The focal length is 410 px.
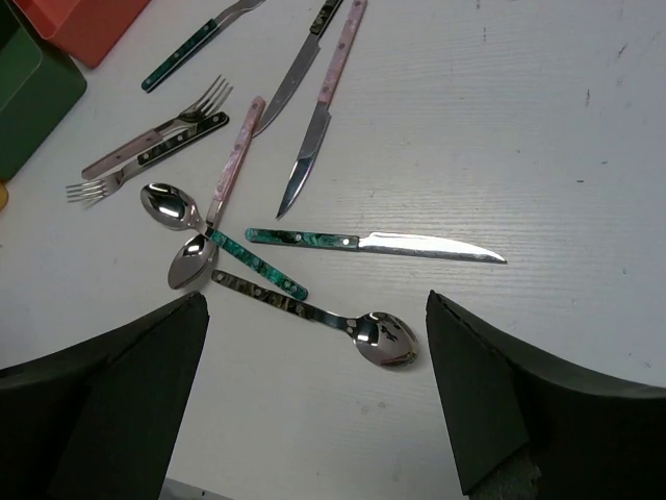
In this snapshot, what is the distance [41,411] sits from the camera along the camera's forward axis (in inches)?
2.54

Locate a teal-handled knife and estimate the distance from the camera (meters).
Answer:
(353, 244), 0.360 meters

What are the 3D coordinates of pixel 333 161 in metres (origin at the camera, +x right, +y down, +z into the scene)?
(0.000, -0.089, 0.385)

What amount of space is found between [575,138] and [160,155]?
15.98 inches

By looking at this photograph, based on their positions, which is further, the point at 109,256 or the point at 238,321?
the point at 109,256

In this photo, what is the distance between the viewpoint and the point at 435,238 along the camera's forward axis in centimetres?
34.2

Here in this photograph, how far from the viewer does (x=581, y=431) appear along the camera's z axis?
0.188 ft

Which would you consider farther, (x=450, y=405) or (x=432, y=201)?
(x=432, y=201)

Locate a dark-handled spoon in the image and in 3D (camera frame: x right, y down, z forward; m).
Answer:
(342, 325), at (0.008, 0.060, 0.353)

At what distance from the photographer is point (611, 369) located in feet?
0.938

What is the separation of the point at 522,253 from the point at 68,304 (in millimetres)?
484

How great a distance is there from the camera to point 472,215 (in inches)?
13.18

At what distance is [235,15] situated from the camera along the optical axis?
0.452 m

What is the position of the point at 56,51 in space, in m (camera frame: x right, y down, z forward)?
(-0.345, -0.255, 0.502)

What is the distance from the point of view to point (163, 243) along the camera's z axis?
0.436 meters

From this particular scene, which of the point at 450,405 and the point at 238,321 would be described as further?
the point at 238,321

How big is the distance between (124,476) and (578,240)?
323mm

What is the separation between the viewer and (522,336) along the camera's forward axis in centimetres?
30.8

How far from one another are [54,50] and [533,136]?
557 mm
